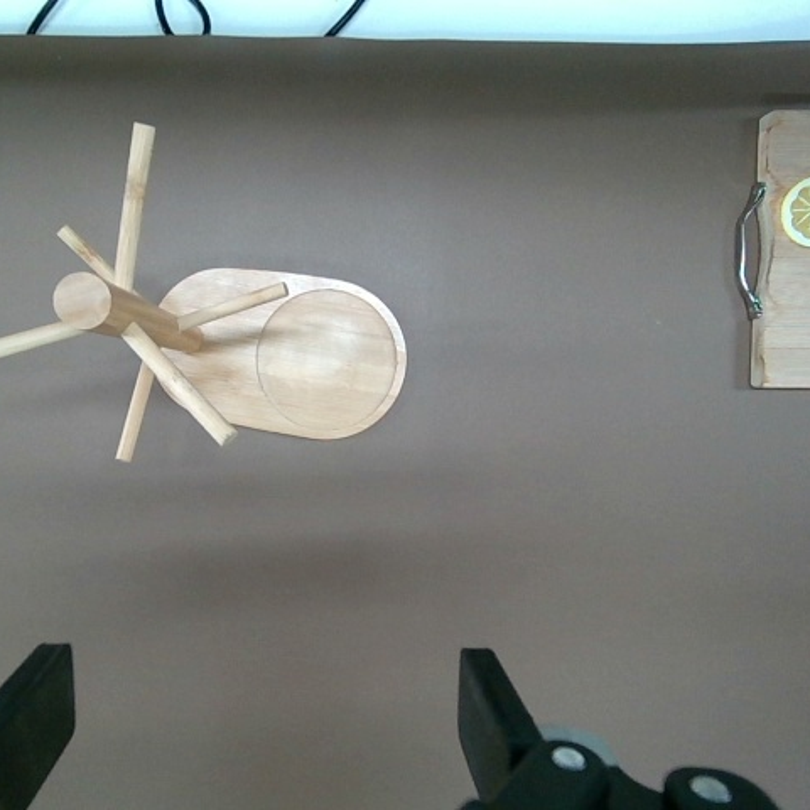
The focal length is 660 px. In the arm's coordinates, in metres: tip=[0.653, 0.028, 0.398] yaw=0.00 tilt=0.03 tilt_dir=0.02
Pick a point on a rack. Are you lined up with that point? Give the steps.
Rack: pixel (323, 363)
Where the gripper would land: (286, 443)
Offset right in the picture ≈ 0.032 m
Offset up in the picture ≈ 0.069 m
Picture right, in the arm's axes = (cos(yaw), sin(yaw)) = (cos(0.00), sin(0.00)) = (1.000, 0.000)
Picture up, in the arm's axes = (-sin(yaw), cos(yaw)) = (0.000, 1.000)
Move = offset right * picture right + offset up * picture up = 0.032 * (1.000, 0.000) + 0.069 * (0.000, 1.000) = (0.032, 0.069) m
Goal = tip + move = (0.653, 0.028) + (0.032, 0.069) = (0.685, 0.097) m
Length of the move = sqrt(0.032^2 + 0.069^2) = 0.076 m
Lined up (within 0.02 m)? 0.076 >= 0.02, so no
